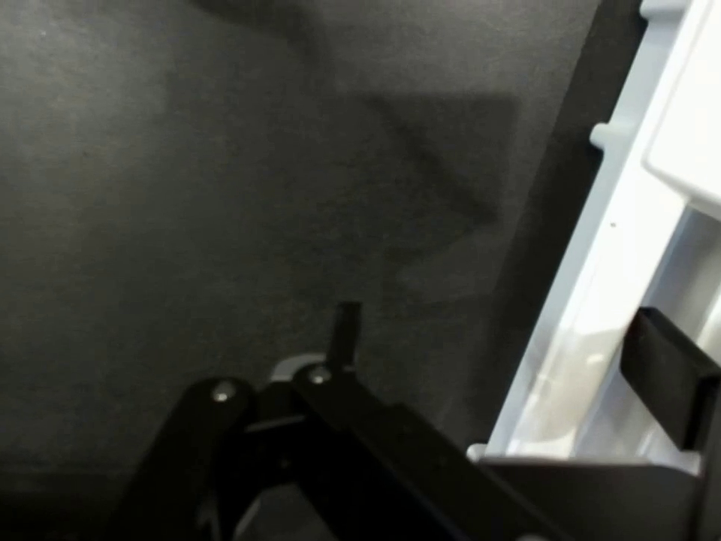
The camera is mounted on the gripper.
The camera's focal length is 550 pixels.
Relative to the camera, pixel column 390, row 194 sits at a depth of 18.9 cm.
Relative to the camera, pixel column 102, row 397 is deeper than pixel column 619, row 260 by 7.6 cm.
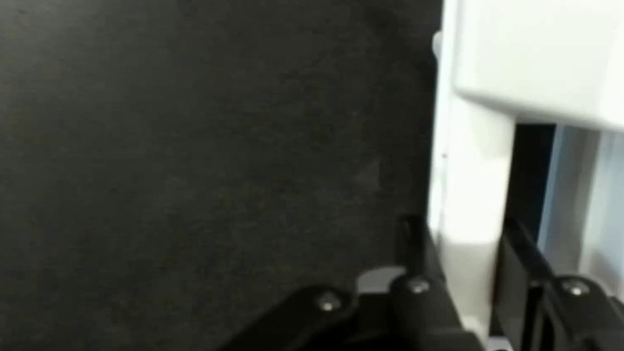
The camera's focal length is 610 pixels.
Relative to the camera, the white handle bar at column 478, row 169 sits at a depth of 14.4 cm.
